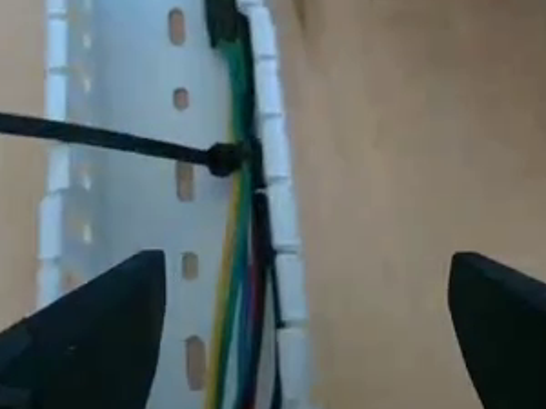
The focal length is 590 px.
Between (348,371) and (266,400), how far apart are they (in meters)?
0.022

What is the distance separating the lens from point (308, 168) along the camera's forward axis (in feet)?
0.552

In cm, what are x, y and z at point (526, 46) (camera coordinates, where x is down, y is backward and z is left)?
(-4.9, -18.0, -7.7)

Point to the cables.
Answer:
(242, 284)

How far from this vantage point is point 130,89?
0.174 meters

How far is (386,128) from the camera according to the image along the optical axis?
0.172 meters

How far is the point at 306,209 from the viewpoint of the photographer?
0.165 metres

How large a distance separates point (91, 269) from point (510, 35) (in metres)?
0.142

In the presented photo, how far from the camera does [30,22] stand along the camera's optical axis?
180 millimetres

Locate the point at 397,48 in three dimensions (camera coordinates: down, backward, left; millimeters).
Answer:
(-48, -180, -38)

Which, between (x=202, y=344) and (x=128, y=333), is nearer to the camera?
(x=128, y=333)

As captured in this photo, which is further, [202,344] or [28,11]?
[28,11]

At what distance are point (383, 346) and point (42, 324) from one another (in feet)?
0.332

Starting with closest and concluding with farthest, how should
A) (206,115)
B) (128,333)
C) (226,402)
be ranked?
(128,333)
(226,402)
(206,115)

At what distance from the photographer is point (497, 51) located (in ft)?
0.589

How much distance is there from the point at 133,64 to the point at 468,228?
109 mm

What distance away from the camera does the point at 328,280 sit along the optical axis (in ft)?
0.523

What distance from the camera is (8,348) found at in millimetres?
67

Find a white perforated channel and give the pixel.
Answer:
[75, 66]
